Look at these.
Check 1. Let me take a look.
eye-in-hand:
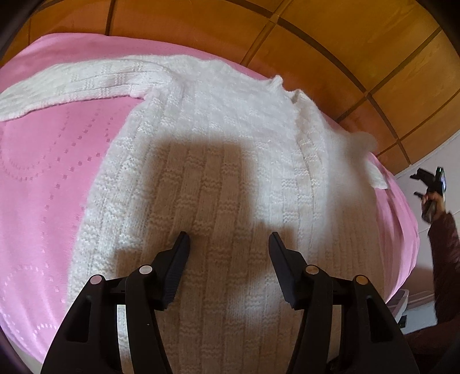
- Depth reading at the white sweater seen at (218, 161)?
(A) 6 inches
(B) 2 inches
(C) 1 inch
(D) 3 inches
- A
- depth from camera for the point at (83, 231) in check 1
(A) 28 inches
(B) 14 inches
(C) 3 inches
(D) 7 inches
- C
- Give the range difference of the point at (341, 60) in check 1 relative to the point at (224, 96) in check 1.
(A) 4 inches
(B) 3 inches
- A
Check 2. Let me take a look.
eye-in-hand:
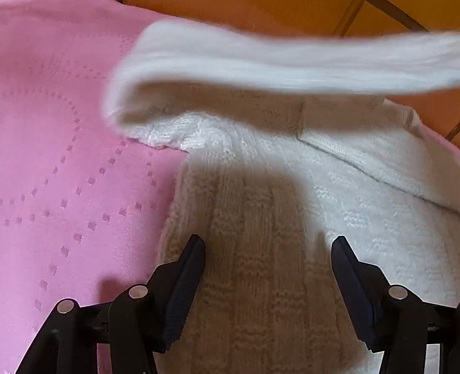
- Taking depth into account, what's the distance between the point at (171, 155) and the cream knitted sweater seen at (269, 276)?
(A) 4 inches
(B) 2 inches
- A
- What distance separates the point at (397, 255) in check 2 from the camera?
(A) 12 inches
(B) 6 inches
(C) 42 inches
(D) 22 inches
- B
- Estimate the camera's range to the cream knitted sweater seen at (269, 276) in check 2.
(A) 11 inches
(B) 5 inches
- B
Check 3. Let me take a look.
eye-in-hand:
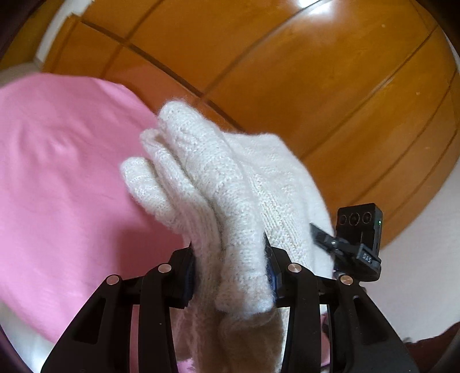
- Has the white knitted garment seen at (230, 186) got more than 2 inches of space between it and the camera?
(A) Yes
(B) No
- A
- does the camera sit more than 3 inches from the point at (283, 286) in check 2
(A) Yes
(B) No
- A
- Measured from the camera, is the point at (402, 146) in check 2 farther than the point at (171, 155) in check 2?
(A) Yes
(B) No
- A
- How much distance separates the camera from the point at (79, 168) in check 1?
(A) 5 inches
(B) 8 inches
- A
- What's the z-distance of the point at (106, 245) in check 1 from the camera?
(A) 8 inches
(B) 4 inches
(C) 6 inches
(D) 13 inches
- B
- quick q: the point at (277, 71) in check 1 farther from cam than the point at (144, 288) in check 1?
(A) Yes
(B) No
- A
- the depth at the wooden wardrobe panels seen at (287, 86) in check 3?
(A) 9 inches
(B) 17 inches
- B
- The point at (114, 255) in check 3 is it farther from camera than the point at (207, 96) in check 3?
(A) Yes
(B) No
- B
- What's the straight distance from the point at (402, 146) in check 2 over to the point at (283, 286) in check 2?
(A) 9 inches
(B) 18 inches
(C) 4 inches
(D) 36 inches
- A
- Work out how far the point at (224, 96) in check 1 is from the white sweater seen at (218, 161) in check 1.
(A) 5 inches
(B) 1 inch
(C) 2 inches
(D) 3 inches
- A
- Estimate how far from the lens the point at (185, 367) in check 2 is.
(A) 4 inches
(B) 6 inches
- A
